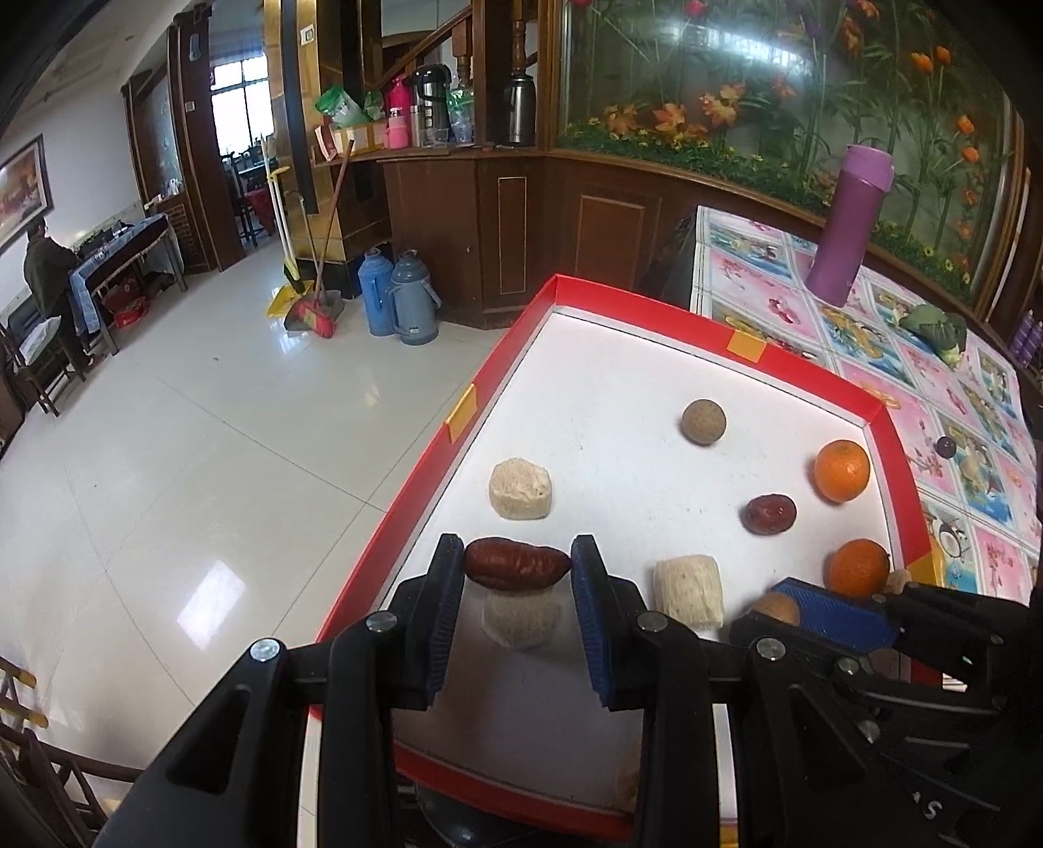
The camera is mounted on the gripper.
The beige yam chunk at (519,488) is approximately 0.9 inches in width.
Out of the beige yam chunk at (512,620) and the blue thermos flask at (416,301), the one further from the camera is the blue thermos flask.
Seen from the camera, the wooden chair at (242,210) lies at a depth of 98.3 inches.
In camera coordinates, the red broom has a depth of 63.6 inches.
